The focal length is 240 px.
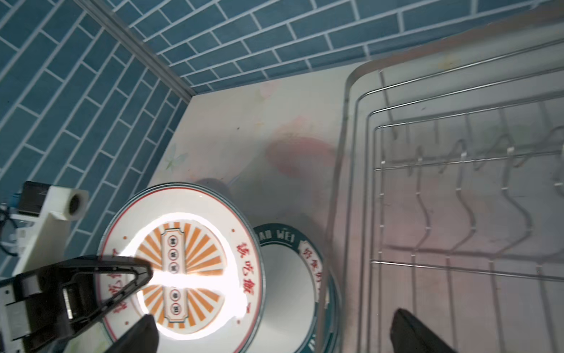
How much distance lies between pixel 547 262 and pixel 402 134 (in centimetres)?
19.1

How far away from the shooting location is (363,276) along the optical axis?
0.293 meters

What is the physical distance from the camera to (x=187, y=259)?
228 millimetres

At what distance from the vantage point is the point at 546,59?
30.3cm

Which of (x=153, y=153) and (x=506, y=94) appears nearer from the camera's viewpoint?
(x=506, y=94)

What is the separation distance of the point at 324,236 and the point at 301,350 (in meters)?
0.131

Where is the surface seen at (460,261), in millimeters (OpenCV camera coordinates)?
(182, 82, 255)

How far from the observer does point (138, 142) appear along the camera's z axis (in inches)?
26.94

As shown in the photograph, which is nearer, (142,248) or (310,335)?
(142,248)

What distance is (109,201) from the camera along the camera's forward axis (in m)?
0.628

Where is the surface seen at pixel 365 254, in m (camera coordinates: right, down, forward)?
(0.102, 0.091, 0.303)

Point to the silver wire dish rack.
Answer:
[480,221]

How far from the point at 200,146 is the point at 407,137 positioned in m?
0.460

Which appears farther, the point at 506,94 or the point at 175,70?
the point at 175,70

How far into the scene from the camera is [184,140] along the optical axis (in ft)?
2.160

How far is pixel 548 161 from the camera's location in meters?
0.257

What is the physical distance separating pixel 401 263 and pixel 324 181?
0.492 feet

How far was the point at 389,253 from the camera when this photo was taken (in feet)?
0.951
